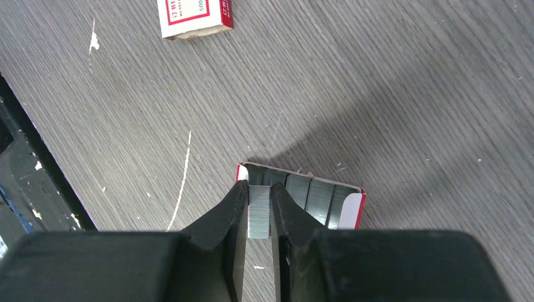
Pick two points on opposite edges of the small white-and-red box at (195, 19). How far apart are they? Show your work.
Actual size ≈ 4.2 cm
Endpoints: (160, 19), (232, 19)
Apparent size = 232 − 160 = 72 px
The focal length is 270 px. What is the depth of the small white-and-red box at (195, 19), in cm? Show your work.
Depth = focal length × actual size / apparent size = 270 × 4.2 / 72 = 15.8 cm
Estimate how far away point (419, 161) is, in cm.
13.4
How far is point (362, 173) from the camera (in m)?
0.144
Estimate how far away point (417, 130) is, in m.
0.132
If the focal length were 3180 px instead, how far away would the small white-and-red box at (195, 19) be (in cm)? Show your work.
Depth = focal length × actual size / apparent size = 3180 × 4.2 / 72 = 185.5 cm
